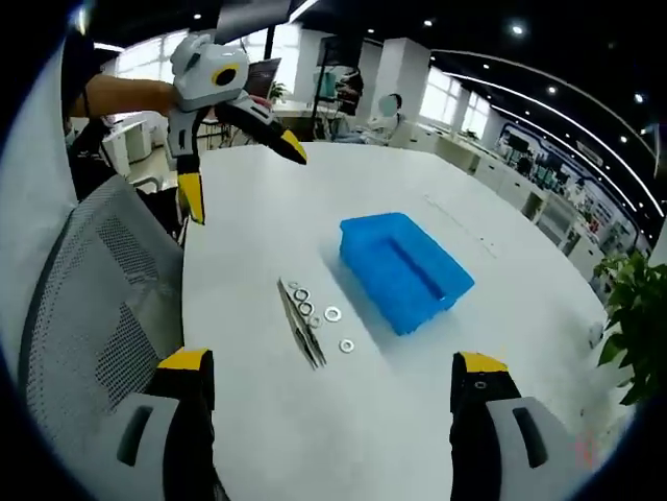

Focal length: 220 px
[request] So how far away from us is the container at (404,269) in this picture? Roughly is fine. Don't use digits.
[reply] thirty-three centimetres
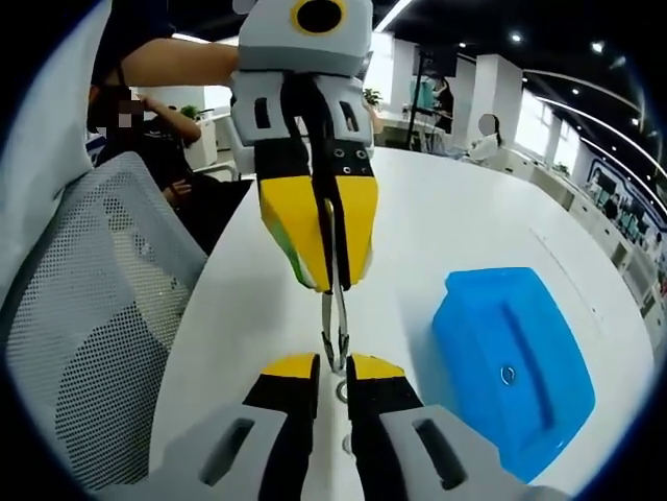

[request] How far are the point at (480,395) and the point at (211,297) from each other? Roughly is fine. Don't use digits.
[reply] twenty-three centimetres
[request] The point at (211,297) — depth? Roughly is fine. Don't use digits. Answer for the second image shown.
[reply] eighteen centimetres
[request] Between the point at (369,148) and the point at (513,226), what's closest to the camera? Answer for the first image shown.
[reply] the point at (513,226)
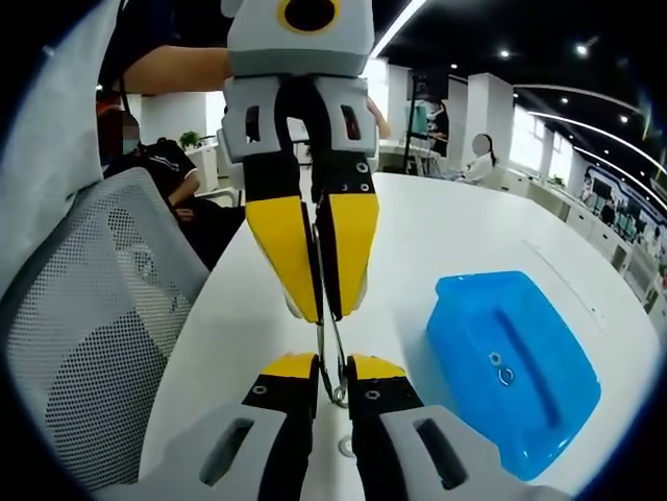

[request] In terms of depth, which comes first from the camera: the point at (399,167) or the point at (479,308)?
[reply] the point at (479,308)
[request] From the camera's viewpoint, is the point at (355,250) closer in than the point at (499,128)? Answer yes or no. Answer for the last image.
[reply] yes
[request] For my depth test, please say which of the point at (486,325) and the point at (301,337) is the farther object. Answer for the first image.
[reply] the point at (486,325)
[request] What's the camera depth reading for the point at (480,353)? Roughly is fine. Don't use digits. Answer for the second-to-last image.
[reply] eleven centimetres
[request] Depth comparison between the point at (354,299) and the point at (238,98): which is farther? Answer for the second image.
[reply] the point at (354,299)
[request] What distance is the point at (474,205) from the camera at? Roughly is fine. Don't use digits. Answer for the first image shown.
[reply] sixty-four centimetres
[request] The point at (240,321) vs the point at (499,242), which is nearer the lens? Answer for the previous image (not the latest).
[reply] the point at (240,321)
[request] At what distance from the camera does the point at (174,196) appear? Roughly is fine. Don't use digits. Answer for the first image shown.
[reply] seventy centimetres
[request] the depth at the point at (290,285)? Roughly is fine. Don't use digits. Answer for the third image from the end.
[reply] twenty-seven centimetres
